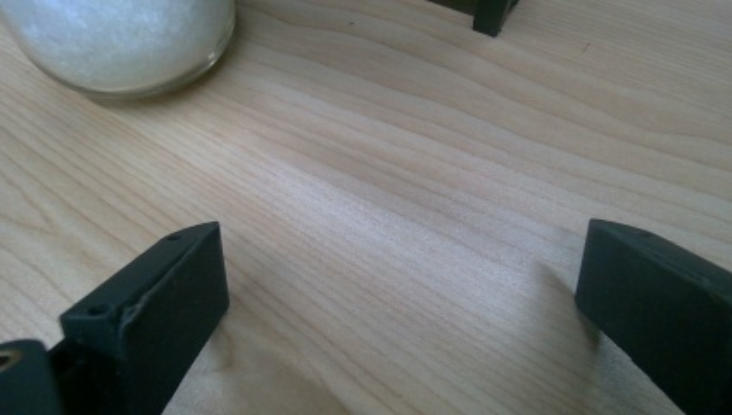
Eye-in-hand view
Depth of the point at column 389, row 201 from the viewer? 8.9 cm
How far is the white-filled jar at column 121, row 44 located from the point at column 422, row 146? 7.5 cm
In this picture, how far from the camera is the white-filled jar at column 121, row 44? 8.7 cm
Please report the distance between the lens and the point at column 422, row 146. 9.7 cm
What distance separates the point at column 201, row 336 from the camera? 5.9 cm
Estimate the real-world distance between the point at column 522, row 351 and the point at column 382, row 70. 8.1 cm
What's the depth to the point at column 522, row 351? 7.4 cm
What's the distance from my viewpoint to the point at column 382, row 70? 10.9 cm
